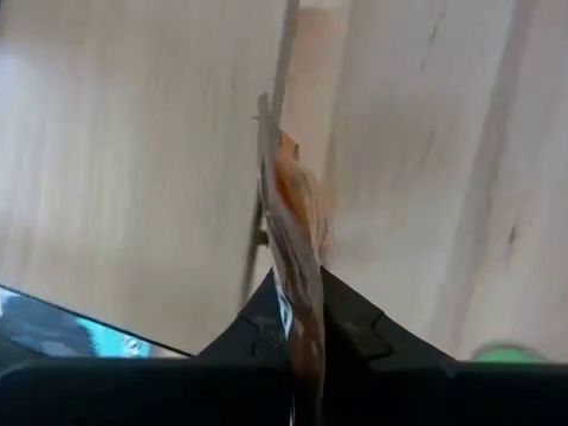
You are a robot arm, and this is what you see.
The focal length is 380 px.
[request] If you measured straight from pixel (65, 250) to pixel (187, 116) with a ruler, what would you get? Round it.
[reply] 7 centimeters.
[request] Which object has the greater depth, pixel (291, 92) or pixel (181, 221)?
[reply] Pixel (291, 92).
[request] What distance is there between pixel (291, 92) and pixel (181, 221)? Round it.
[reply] 15 centimeters.
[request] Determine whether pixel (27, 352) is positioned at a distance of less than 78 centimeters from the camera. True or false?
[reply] True.
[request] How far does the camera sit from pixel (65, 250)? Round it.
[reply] 14 centimeters.
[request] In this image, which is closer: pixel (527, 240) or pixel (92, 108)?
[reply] Pixel (92, 108).
